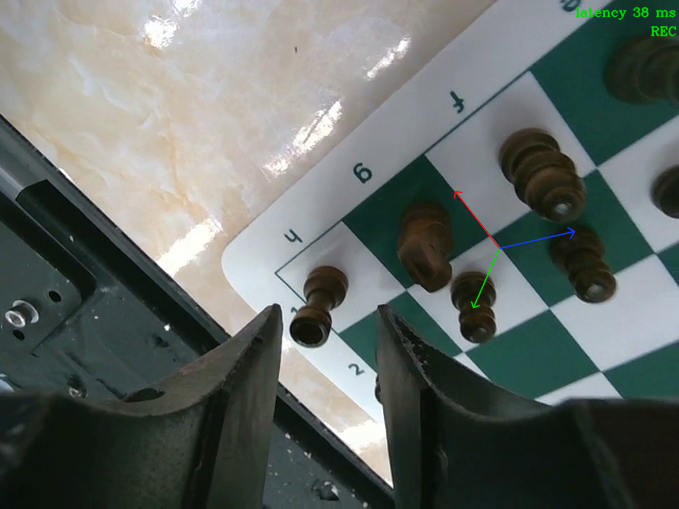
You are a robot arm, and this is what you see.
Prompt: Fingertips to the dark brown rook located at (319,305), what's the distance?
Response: Around 6 mm, I'd say.

